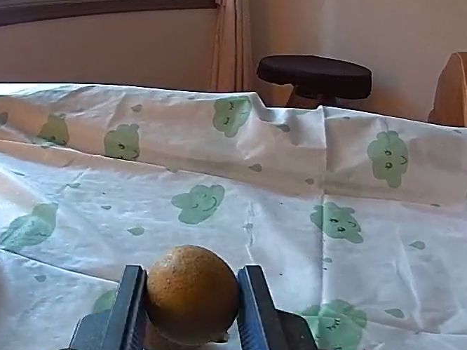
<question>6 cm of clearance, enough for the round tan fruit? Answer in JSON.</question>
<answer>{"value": true}</answer>
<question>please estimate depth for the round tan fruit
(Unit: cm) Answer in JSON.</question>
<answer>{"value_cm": 10.3}</answer>
